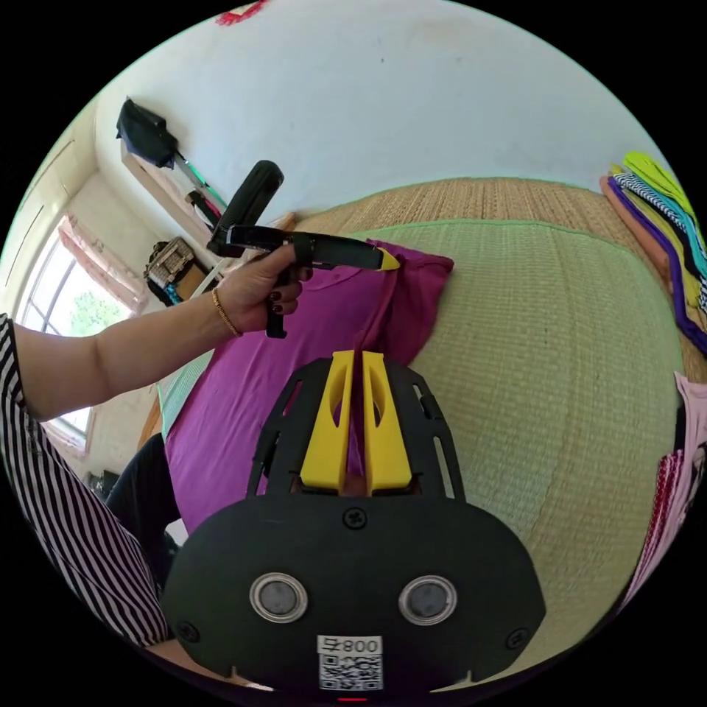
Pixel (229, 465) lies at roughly 9.4 inches from the camera.
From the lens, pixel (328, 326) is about 11.3 inches away.
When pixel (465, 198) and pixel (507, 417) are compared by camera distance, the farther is pixel (465, 198).
